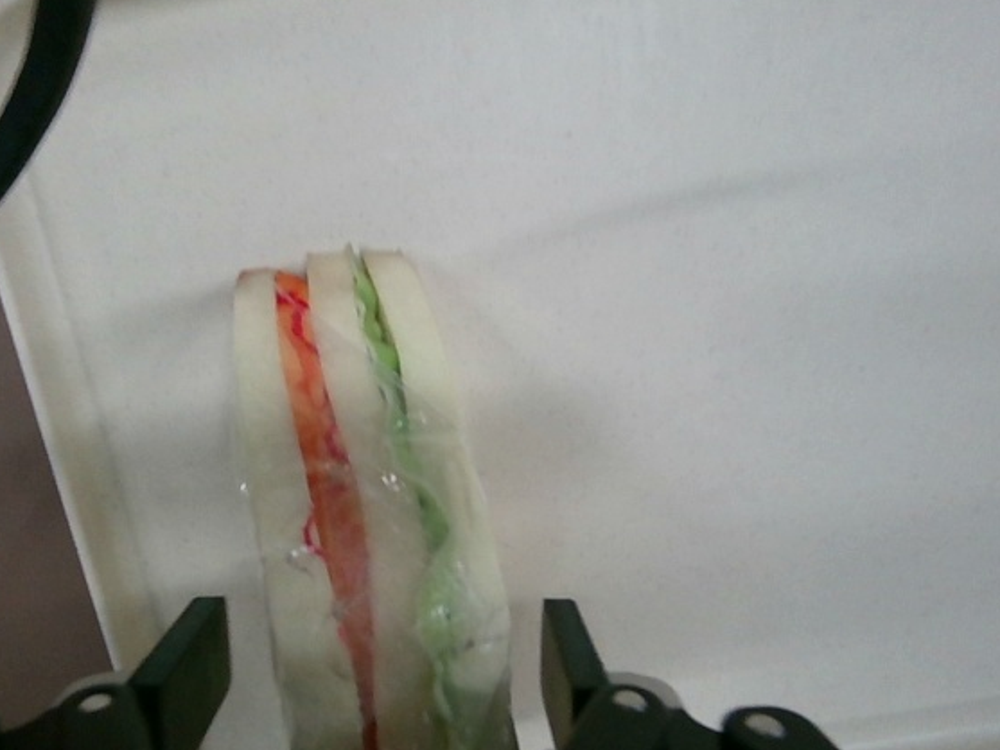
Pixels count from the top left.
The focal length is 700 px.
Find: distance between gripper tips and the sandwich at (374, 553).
Distance from the claw tips to the sandwich at (374, 553) is estimated at 29 millimetres.
